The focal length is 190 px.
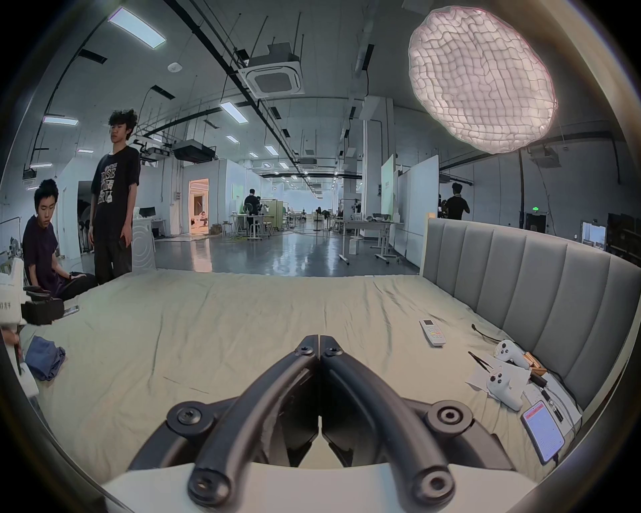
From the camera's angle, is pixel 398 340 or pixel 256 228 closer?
pixel 398 340

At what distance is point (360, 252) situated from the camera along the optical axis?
4072 millimetres

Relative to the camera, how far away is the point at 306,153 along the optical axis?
23.170 feet

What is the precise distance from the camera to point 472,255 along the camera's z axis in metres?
0.613

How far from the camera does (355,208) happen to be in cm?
650.8

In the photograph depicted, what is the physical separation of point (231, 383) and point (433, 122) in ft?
27.589

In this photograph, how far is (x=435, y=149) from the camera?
6.081 metres

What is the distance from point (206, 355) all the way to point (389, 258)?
3700mm

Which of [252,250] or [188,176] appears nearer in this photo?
[252,250]

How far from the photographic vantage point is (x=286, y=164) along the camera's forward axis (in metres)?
7.054

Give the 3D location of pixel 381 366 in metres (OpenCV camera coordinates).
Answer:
(0.145, 0.265, 0.392)

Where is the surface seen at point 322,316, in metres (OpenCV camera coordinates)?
(0.007, 0.204, 0.630)

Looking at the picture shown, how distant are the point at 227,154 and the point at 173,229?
147.20 inches

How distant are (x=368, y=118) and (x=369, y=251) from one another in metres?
3.556

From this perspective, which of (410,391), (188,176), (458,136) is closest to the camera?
(410,391)

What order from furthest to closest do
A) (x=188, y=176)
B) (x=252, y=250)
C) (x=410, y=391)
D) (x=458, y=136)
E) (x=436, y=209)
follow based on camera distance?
(x=188, y=176)
(x=252, y=250)
(x=436, y=209)
(x=458, y=136)
(x=410, y=391)

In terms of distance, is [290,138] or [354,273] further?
[290,138]

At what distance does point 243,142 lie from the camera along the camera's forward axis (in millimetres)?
6319

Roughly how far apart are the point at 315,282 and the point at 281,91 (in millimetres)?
3782

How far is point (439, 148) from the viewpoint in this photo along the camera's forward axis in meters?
6.004

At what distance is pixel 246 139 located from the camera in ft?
20.524

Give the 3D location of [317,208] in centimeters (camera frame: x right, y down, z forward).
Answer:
(-10.7, -170.0, 658.5)

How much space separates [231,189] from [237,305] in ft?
23.488
